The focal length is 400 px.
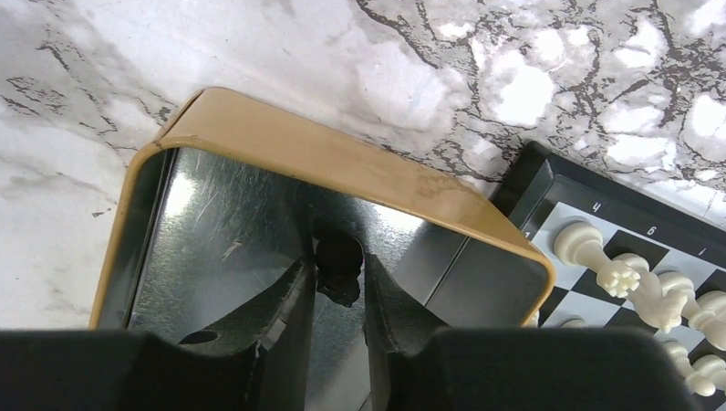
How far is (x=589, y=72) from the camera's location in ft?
0.460

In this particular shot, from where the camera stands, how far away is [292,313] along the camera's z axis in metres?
0.089

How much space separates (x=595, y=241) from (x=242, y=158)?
0.418 feet

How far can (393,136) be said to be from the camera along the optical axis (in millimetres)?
138

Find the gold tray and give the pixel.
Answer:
[333, 162]

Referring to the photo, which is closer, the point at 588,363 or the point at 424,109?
the point at 588,363

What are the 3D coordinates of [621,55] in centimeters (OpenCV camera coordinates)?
(9.1, -5.3, 13.9)

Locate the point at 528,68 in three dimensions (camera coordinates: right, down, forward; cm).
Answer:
(5.7, -4.7, 13.6)

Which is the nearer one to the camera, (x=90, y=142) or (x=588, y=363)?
(x=588, y=363)

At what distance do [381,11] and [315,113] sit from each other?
3.7cm

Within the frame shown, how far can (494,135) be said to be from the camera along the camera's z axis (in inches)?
5.70

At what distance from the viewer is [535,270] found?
11.5cm

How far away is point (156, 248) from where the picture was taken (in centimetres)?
13.8

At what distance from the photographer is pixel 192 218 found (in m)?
0.136

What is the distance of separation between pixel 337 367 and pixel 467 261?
8.1 centimetres

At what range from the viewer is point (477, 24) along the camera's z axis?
12.6 centimetres

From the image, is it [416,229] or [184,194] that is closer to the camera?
[184,194]

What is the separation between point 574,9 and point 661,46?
39mm
